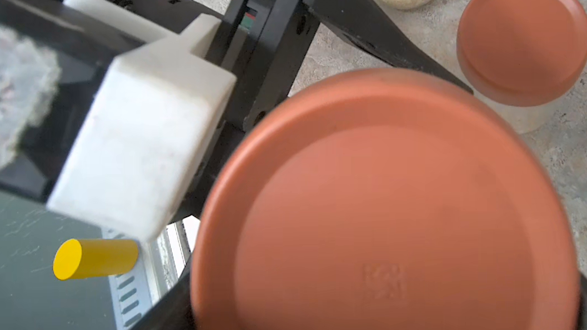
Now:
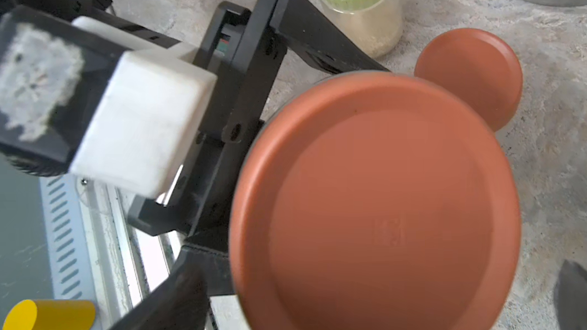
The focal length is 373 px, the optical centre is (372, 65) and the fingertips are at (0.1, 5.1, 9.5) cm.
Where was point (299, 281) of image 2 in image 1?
out of view
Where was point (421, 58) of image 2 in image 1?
[466, 10]
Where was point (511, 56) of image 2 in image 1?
[577, 10]
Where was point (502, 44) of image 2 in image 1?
out of view
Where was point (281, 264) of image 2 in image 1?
[250, 314]
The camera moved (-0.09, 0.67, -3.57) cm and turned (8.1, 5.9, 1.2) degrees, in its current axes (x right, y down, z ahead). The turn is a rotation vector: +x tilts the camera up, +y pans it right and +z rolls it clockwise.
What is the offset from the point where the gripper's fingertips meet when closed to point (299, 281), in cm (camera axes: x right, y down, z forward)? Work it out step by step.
Same point in image 1: out of view, so can't triangulate
Estimated depth ≈ 9.9 cm
Right of the camera ≈ -2.0 cm
Down from the camera ≈ 5.3 cm
From the fingertips = (right, down, depth) - fingertips = (-2.0, 5.3, 9.9) - (0.1, 5.1, 9.5) = (-2.1, 0.2, 0.4) cm
Would the fingertips close on that exact spot? maybe
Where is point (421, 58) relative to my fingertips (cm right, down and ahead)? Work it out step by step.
Same point in image 1: (466, 10)
Lens distortion: small
Without the rotation = (466, 10) rotated by (-8.1, -5.9, -1.2) degrees = (425, 62)
Shift in x = 425 - 421 = 4 px, too small to triangulate
Estimated depth ≈ 30.7 cm
Right of the camera = (x - centre x) · depth / focal length = (421 - 372) · 30.7 / 373 = 4.0 cm
Down from the camera = (y - centre y) · depth / focal length = (58 - 65) · 30.7 / 373 = -0.6 cm
From the fingertips = (right, down, depth) - fingertips = (4.0, -0.6, 30.7) - (0.1, 5.1, 9.5) = (3.9, -5.7, 21.2) cm
Would the fingertips close on that exact spot? no
